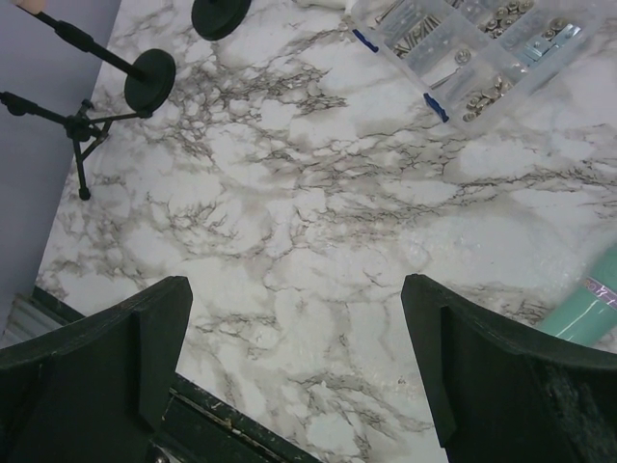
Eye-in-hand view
Query: From where this photo was taken, how far away is point <187, 74>, in metres? A rough figure will do. Answer in a sentence.
Result: It's roughly 0.59 meters from the lens.
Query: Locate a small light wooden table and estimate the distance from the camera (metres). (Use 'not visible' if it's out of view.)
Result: not visible
Query: For the log: distance between the table at <294, 358> and point <310, 113>, in metres? A rough figure will do. Tell me briefly. (Use 'not visible' if it's out of view.)
Result: Roughly 0.29 meters in a straight line.
Query: Checking: how far is point <20, 408> from my camera right now, in metres? A rough figure will do. Answer in a sentence.
Result: That's 0.06 meters.
